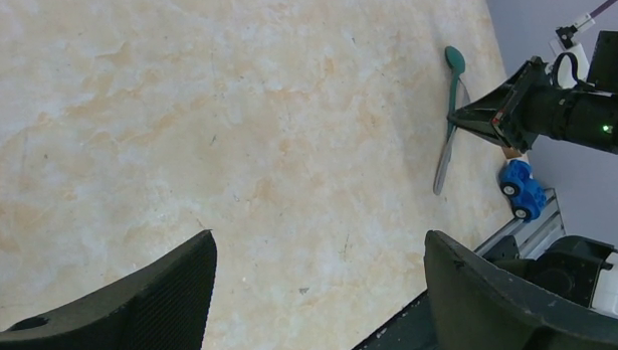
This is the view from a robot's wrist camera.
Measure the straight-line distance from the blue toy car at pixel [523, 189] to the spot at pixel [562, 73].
20.4 cm
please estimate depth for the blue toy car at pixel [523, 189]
65.9 cm
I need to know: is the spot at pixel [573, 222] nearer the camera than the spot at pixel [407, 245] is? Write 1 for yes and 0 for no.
0
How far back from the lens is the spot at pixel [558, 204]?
80.3 cm
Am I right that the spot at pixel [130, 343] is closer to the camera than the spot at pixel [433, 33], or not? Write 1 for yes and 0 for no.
1
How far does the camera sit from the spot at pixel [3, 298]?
25.4 cm
